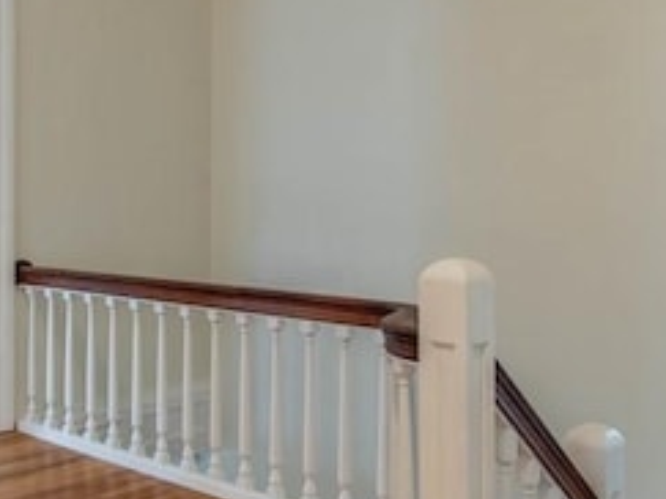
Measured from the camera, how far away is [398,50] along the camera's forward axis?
3952mm

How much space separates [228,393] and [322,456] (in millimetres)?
533

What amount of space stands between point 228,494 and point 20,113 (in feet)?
5.65

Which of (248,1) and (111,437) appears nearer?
(111,437)

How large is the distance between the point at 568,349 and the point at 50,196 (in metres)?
2.08

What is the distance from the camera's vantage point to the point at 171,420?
426cm

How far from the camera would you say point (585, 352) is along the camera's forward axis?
11.6 ft

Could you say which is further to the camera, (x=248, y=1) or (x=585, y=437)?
(x=248, y=1)

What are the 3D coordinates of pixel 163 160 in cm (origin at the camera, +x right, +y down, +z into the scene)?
(-80, -42, 429)

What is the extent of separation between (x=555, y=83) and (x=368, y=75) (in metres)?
0.82

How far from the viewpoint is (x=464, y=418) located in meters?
2.19

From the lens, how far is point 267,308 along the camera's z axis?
3083mm

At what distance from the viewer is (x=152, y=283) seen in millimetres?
3429

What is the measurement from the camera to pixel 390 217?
4021 mm

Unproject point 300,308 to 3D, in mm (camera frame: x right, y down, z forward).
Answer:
(-115, 183, 2991)

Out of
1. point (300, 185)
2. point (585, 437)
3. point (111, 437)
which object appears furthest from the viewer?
point (300, 185)

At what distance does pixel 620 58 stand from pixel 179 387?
2.30 m

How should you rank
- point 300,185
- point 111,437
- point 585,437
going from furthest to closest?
point 300,185 → point 111,437 → point 585,437

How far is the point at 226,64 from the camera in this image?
4484 mm

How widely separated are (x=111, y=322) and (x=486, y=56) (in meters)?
1.75

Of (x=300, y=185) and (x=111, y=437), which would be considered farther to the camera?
(x=300, y=185)

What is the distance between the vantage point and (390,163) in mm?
4006

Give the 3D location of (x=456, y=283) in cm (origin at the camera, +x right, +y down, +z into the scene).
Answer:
(26, 7, 217)
